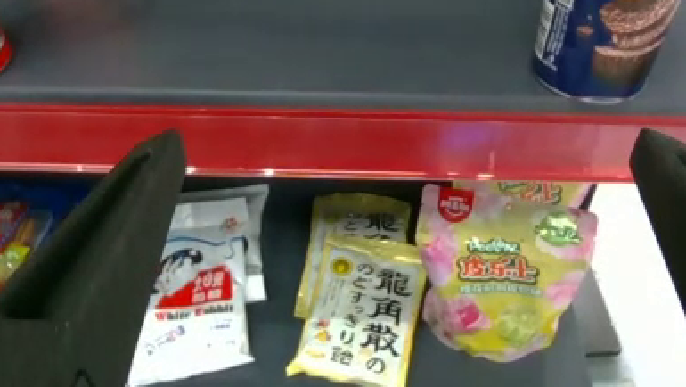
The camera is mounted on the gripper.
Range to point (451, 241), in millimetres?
It's 606 mm away.
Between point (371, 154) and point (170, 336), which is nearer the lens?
Point (371, 154).
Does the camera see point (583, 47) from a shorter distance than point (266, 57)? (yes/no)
Yes.
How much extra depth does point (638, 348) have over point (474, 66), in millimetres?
955 mm, approximately.
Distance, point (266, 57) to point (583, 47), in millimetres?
Estimated: 184 mm.
